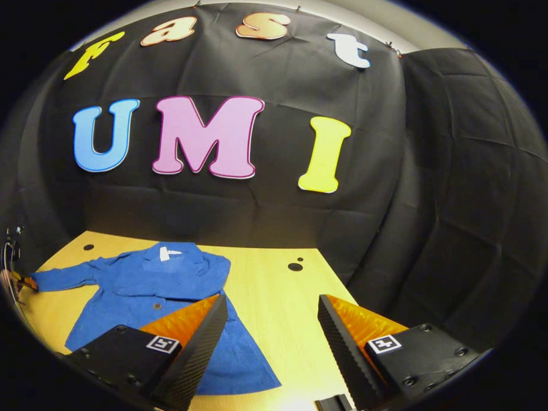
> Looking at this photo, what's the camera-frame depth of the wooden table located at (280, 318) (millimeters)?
422
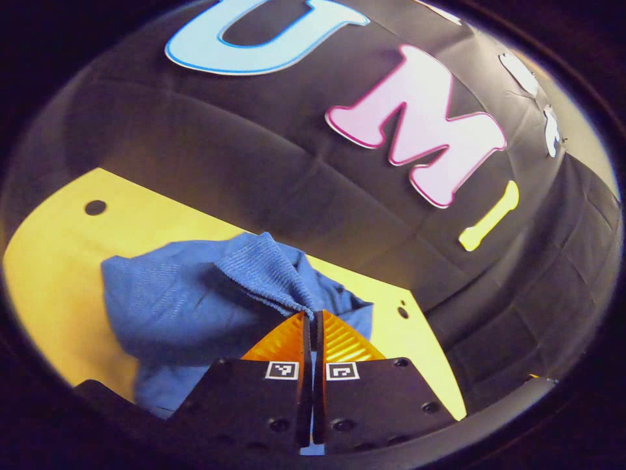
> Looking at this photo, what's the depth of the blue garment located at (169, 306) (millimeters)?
195
